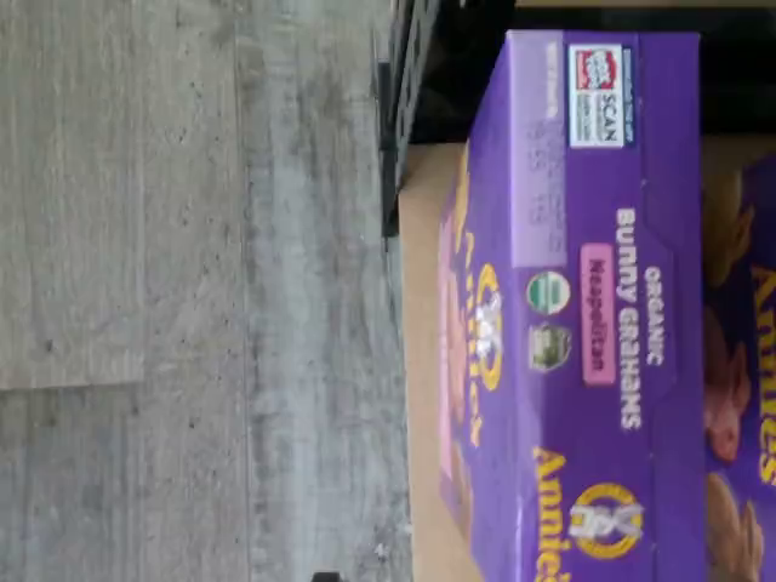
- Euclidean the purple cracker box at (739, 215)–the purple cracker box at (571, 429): 5 inches
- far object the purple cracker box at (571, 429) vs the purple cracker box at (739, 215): the purple cracker box at (739, 215)
